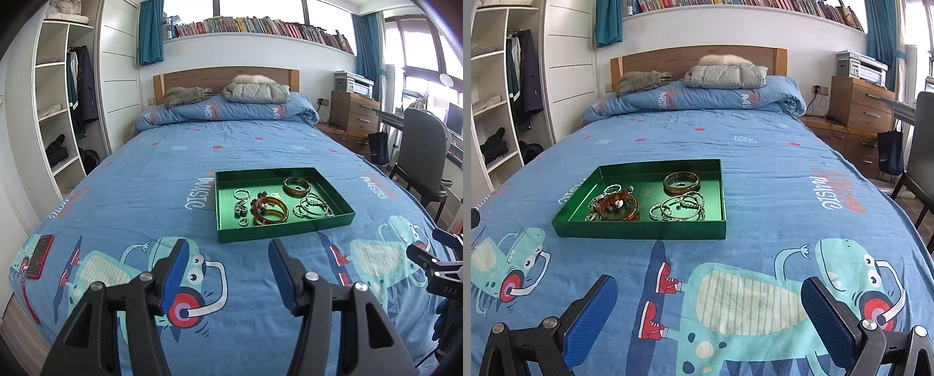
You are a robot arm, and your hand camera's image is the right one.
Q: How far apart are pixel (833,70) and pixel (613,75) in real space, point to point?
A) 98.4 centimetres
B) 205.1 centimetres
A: B)
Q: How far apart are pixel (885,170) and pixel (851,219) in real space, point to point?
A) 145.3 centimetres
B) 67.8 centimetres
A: A)
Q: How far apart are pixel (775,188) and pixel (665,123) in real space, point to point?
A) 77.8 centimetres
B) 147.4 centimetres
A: A)
